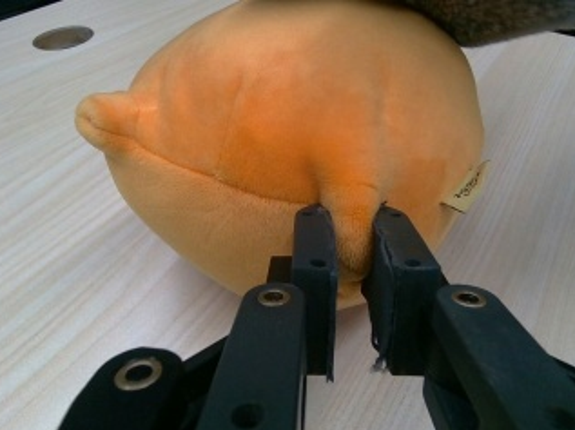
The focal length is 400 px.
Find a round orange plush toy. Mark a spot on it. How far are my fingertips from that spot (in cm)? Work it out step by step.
Where the fingertips would meet: pixel (347, 243), depth ≈ 11.4 cm
Round orange plush toy: pixel (292, 136), depth ≈ 9.7 cm
Forward = object depth - fingertip depth = 9.7 - 11.4 = -1.7 cm
Right of the fingertips ≈ -1.5 cm
Down from the fingertips ≈ -2.7 cm
Straight-line distance = √(forward² + right² + down²) = √((-1.7)² + (-1.5)² + (-2.7)²) = 3.5 cm
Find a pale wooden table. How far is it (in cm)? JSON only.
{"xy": [11, 236], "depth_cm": 19.3}
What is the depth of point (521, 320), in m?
0.162
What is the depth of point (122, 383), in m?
0.055
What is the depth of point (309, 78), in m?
0.112
